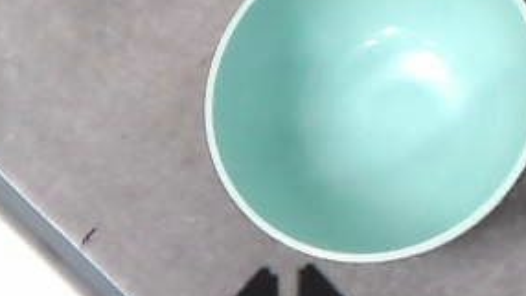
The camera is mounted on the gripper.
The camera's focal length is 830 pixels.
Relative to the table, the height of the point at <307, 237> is 3.7 cm.
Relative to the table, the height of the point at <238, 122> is 3.2 cm.
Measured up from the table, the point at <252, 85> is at 2.9 cm.
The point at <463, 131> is 0.0 cm above the table.
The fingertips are 19.7 cm off the table.
